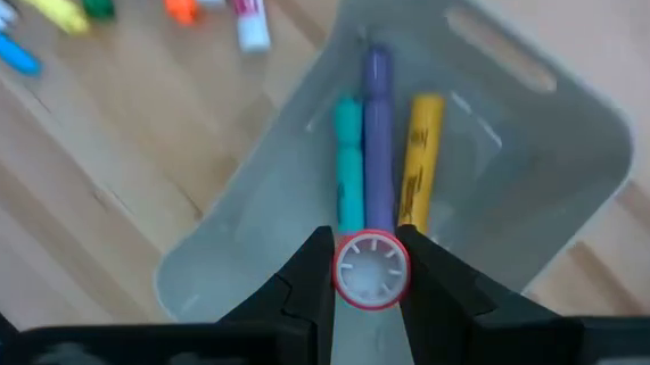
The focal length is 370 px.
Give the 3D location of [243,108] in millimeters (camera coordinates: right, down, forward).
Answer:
(-53, -48, 241)

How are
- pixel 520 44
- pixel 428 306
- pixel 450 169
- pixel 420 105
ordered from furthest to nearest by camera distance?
pixel 450 169 → pixel 420 105 → pixel 520 44 → pixel 428 306

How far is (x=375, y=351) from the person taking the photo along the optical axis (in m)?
0.22

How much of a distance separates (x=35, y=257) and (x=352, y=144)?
257 millimetres

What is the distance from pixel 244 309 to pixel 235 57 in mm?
207

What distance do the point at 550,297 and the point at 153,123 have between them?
284 millimetres

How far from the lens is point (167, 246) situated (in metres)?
0.27

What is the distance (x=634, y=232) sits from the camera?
0.22 metres

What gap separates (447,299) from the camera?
0.219ft

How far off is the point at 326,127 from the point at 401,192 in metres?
0.06

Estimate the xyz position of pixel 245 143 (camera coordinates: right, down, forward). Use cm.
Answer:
(-5.2, -2.5, 24.5)

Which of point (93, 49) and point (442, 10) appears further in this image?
point (93, 49)

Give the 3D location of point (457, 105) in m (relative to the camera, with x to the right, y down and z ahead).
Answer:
(0.079, -0.046, 0.219)

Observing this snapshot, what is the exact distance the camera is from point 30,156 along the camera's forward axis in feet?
0.89

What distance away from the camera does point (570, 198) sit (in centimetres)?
16.1

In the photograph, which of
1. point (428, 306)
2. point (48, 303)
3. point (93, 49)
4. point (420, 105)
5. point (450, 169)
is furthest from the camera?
point (48, 303)

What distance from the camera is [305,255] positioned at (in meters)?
0.08

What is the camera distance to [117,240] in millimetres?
271

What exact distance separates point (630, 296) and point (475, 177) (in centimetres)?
12.2

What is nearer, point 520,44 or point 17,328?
point 520,44

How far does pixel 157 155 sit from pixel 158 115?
27mm

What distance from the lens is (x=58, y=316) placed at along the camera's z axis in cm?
29.0

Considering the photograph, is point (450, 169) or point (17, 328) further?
point (17, 328)
